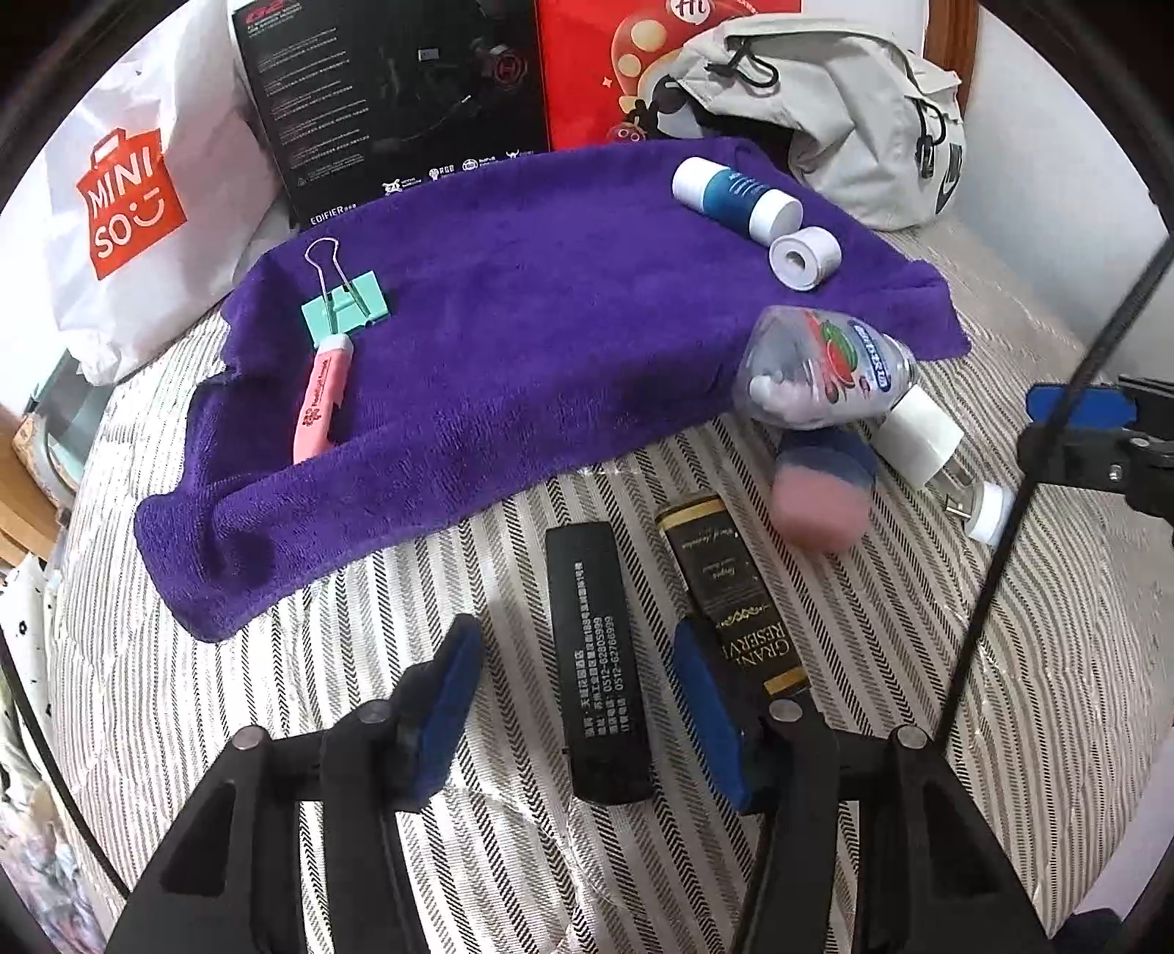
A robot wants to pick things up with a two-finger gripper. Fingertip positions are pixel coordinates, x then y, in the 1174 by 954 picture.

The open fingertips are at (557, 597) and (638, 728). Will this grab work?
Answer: No

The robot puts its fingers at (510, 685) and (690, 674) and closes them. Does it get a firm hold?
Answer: Yes

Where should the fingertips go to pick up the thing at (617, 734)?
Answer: [[518, 671], [674, 649]]

